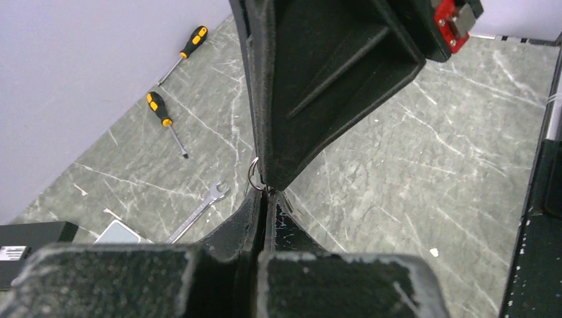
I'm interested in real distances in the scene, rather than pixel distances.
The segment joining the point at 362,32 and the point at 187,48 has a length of 67.2 cm.
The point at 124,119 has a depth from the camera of 60.7 cm.
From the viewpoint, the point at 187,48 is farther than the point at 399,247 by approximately 33.3 cm.
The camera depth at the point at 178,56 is 69.0 cm.
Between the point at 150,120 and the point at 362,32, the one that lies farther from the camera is the point at 150,120.
